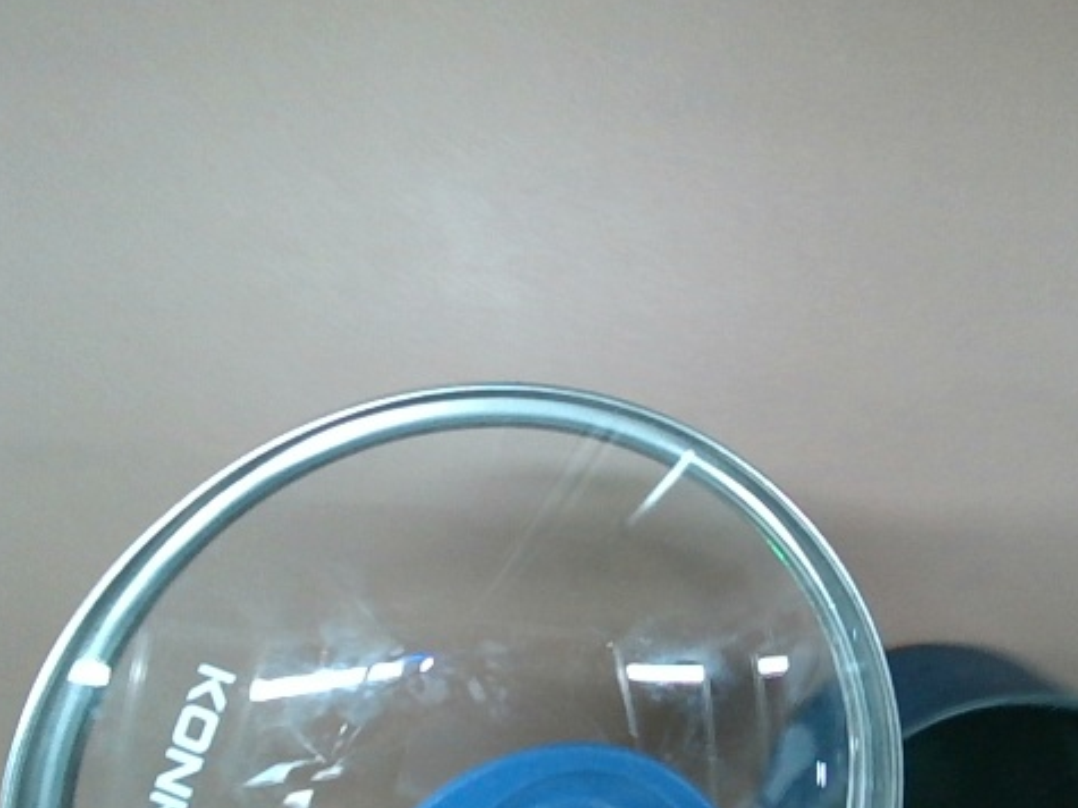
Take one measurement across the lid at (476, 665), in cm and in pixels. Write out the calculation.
Real size: about 16.3 cm
Endpoints: (27, 702), (875, 633)
Size in the image = sqrt((875 - 27)^2 + (702 - 633)^2) = 851 px
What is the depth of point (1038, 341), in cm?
36.6
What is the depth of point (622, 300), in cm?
35.5
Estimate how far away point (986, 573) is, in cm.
38.1
